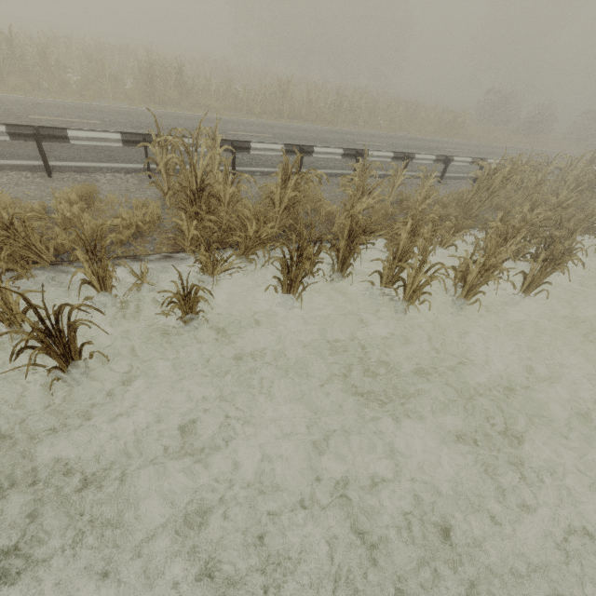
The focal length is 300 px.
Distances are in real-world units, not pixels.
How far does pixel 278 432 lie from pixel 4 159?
8196 millimetres

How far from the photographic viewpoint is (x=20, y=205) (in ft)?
16.1

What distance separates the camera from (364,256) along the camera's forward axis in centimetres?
715

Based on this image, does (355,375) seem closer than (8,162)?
Yes

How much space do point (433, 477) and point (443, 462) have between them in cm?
28

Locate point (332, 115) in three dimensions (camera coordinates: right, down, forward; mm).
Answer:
(2333, -12224, 19906)

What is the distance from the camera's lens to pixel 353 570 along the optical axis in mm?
2883

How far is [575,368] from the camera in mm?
5676

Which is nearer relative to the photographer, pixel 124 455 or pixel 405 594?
pixel 405 594

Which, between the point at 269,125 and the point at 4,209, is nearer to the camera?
the point at 4,209

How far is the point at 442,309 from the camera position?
646 cm

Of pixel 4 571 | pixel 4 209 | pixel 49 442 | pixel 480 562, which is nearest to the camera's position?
pixel 4 571

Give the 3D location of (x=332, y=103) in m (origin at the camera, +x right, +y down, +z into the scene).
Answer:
(2.18, -12.14, 18.62)

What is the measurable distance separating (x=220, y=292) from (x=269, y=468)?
3224 millimetres

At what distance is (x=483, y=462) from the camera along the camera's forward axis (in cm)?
394

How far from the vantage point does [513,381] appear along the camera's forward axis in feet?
16.9

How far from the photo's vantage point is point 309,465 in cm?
356

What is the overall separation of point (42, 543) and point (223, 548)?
1605mm

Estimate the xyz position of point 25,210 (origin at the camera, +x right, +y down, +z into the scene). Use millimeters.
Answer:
(-4552, -1455, 4980)

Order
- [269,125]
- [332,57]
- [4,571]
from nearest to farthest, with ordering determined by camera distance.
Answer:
[4,571] → [269,125] → [332,57]

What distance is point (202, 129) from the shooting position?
249 inches
